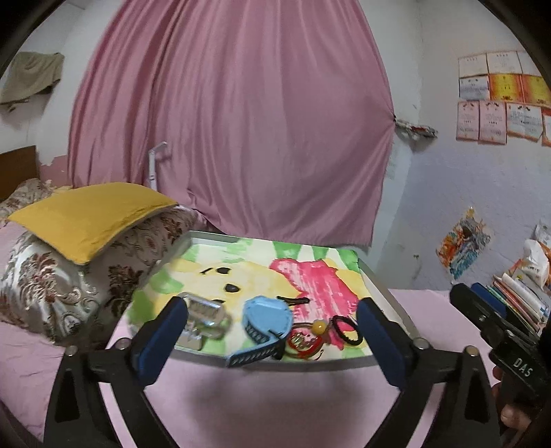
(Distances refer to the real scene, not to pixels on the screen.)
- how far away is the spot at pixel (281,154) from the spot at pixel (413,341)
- roughly 49 inches
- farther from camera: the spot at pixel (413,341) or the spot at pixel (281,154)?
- the spot at pixel (281,154)
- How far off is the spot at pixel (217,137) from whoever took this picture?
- roughly 45 inches
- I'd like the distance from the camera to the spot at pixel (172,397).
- roughly 5 inches
